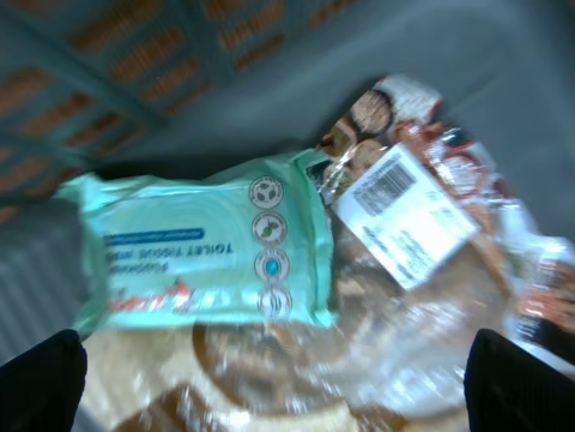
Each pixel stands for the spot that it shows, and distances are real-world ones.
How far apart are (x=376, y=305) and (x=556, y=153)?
11.3 centimetres

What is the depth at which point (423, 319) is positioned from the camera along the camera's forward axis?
179 millimetres

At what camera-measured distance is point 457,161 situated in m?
0.175

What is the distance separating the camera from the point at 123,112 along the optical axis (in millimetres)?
146

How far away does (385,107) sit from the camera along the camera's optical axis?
17.4cm

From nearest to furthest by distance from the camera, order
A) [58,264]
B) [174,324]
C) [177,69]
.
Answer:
1. [177,69]
2. [174,324]
3. [58,264]

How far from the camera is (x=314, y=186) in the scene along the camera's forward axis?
0.158 meters

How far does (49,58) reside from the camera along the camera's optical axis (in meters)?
0.099

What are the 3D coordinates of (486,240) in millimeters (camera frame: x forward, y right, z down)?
(177, 87, 11)

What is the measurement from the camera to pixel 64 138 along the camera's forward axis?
0.140 metres

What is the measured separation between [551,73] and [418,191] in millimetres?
89

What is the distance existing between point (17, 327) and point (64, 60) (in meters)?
0.166

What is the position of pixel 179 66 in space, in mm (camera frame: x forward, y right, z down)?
(139, -40, -55)

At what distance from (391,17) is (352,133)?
2.49 inches

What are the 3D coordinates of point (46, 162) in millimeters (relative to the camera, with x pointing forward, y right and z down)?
(149, -98, -22)

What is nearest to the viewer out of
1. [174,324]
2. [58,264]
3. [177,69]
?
[177,69]

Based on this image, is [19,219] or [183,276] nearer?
[183,276]

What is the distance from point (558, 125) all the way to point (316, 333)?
150 millimetres

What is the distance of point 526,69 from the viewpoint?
192 mm

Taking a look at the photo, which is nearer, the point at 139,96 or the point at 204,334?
the point at 139,96

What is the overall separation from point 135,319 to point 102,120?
84 millimetres

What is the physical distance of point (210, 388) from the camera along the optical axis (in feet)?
0.584

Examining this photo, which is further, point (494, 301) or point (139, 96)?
point (494, 301)
